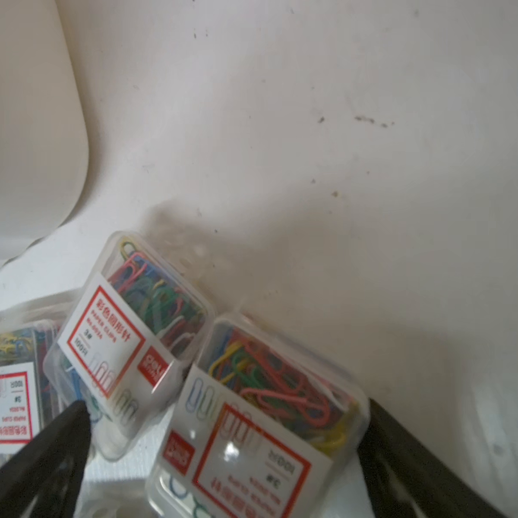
the leaning box at (x=135, y=341) alignment move from the gripper's centerline - left: 3.0 cm / up: 1.7 cm
lateral correction for the clip box at (x=260, y=417) - right
end effector approach offset of the leaning box at (x=135, y=341) - 1.6 cm
wrist-cam vertical offset from the gripper axis to the clip box at (x=260, y=417) - up: 1.1 cm
